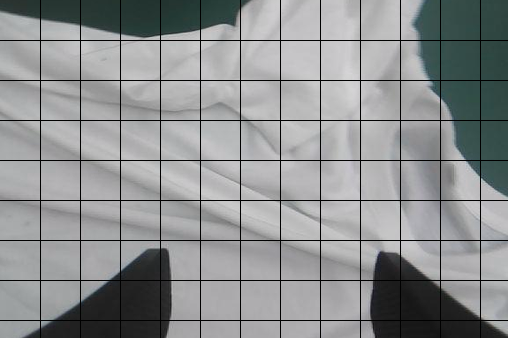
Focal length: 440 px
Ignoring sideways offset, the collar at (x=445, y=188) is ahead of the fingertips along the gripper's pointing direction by eight inches.
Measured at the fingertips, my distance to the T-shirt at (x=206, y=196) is nine inches.
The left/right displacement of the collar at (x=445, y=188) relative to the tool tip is five inches to the right.
